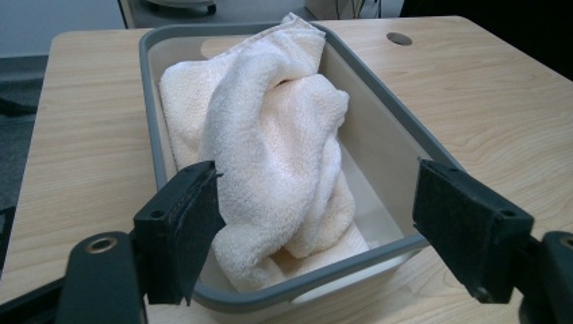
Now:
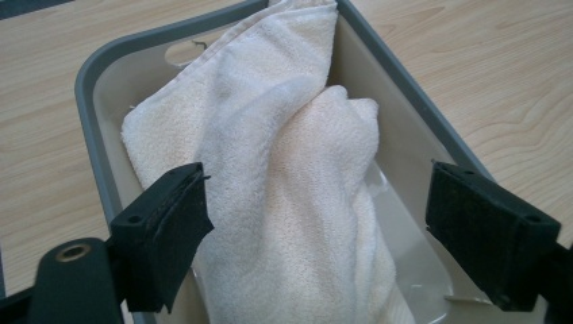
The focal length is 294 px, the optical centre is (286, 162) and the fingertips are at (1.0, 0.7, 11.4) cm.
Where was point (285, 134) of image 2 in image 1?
[279, 91]
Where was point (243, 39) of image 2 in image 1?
[258, 44]
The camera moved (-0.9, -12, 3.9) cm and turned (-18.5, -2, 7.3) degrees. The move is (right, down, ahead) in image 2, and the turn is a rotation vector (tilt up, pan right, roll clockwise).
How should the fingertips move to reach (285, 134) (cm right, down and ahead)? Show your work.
In image 1: (279, 91)
Lens distortion: small
Corrected for the turn = (279, 91) rotated by (18.5, 2, -7.3) degrees = (272, -21)
Shift in y = -21 - 134 = -155 px
Pixels from centre = -21 - 162 = -183 px
Depth = (focal length * move down - pixels from centre * move ahead) / shift = (294 * (-12) - (-183) * 3.9) / (-155) = (-3528 - (-713.7)) / (-155) = -2814.3 / (-155) = 18.2 cm
Right of the camera = (x - centre x) * depth / focal length = (285 - 286) * 18.2 / 294 = -0.1 cm
Down from the camera = (y - centre y) * depth / focal length = (134 - 162) * 18.2 / 294 = -1.7 cm
Offset = (right, down, depth) - fingertips = (-0.1, -1.7, 18.2) - (1.0, 0.7, 11.4) = (-1.1, -2.4, 6.8) cm
Is that point where the fingertips would close? no
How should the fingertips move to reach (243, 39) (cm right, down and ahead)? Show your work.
In image 1: (258, 44)
Lens distortion: small
Corrected for the turn = (258, 44) rotated by (18.5, 2, -7.3) degrees = (239, -81)
Shift in y = -81 - 39 = -120 px
Pixels from centre = -81 - 162 = -243 px
Depth = (focal length * move down - pixels from centre * move ahead) / shift = (294 * (-12) - (-243) * 3.9) / (-120) = (-3528 - (-947.7)) / (-120) = -2580.3 / (-120) = 21.5 cm
Right of the camera = (x - centre x) * depth / focal length = (243 - 286) * 21.5 / 294 = -3.1 cm
Down from the camera = (y - centre y) * depth / focal length = (39 - 162) * 21.5 / 294 = -9.0 cm
Offset = (right, down, depth) - fingertips = (-3.1, -9.0, 21.5) - (1.0, 0.7, 11.4) = (-4.1, -9.7, 10.1) cm
Is that point where the fingertips would close? no
